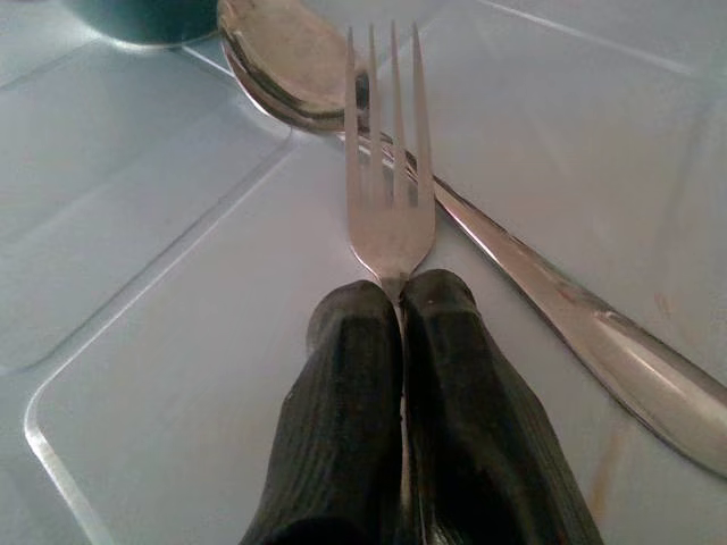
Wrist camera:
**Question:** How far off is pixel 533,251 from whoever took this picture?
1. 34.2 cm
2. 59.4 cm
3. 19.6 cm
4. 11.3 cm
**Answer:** 4.

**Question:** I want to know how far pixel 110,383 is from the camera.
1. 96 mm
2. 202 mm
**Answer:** 1.

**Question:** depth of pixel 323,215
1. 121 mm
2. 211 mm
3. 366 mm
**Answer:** 1.

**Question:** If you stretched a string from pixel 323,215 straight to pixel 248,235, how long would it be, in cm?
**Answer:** 2.0 cm

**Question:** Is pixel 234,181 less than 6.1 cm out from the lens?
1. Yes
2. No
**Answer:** 2.

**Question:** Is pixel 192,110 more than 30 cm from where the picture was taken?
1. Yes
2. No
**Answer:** 2.

